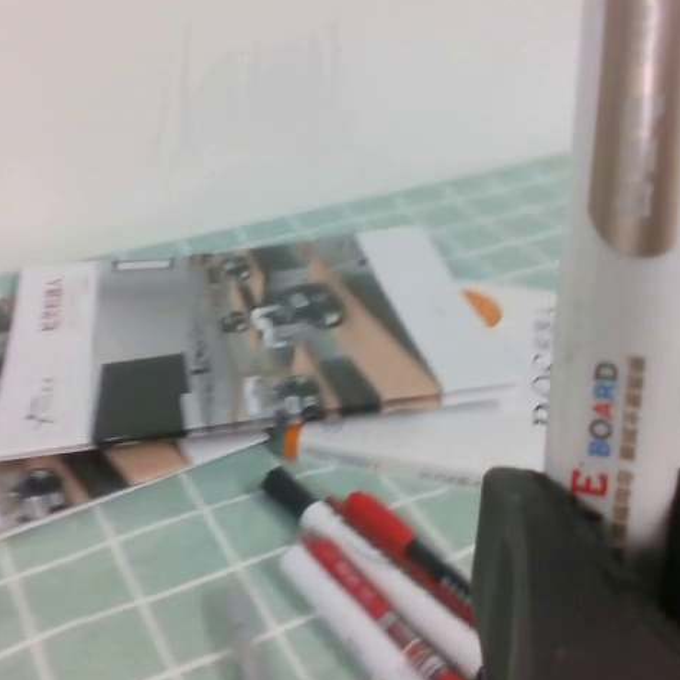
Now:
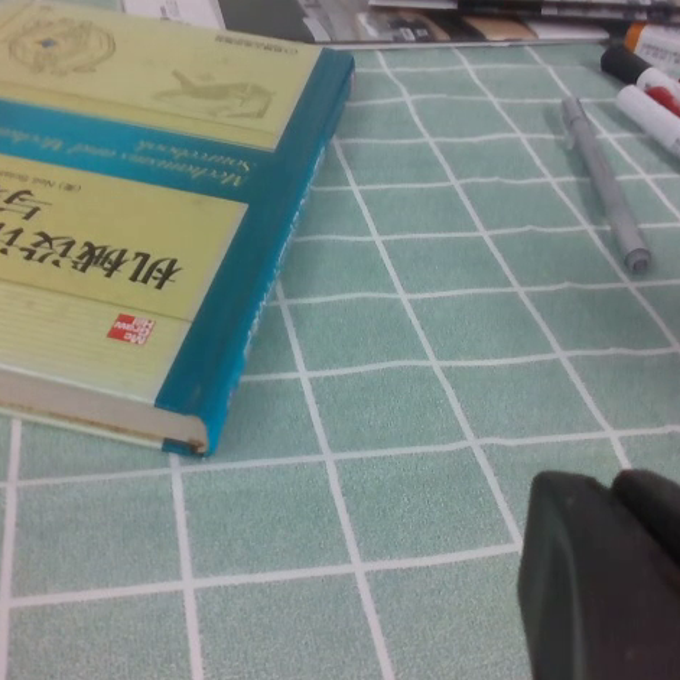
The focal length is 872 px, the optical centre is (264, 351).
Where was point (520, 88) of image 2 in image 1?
[174, 566]
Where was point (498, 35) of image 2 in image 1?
[146, 474]
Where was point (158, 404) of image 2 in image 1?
out of view
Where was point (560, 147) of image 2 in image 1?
[222, 678]
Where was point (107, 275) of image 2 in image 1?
out of view
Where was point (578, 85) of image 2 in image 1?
[240, 533]
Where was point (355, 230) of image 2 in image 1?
out of view
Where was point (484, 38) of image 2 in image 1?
[130, 482]
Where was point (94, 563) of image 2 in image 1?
out of view
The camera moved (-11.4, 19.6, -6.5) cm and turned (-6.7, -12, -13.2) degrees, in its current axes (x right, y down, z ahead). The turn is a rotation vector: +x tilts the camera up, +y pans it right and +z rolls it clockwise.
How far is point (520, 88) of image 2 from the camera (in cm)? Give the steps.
In image 1: (174, 566)
Lens distortion: small
Corrected for the turn = (174, 566) rotated by (6.7, 12, 13.2) degrees = (322, 456)
Disparity in y = 456 - 88 = 368 px
Pixels from centre = 456 - 351 = 105 px
Depth = (focal length · move down - pixels from centre · move ahead) / disparity = (872 · 19.6 - 105 · (-6.5)) / 368 = (17091.2 - (-682.5)) / 368 = 17773.7 / 368 = 48.3 cm
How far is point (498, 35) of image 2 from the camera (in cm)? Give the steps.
In image 1: (146, 474)
Lens distortion: small
Corrected for the turn = (146, 474) rotated by (6.7, 12, 13.2) degrees = (315, 362)
Disparity in y = 362 - 35 = 327 px
Pixels from centre = 362 - 351 = 11 px
Depth = (focal length · move down - pixels from centre · move ahead) / disparity = (872 · 19.6 - 11 · (-6.5)) / 327 = (17091.2 - (-71.5)) / 327 = 17162.7 / 327 = 52.5 cm
